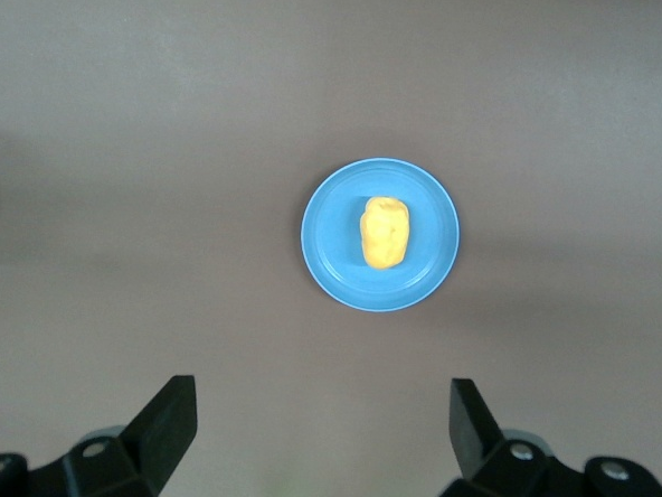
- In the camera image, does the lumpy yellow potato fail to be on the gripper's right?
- No
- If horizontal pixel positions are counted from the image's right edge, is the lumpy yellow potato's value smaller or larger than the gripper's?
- Smaller
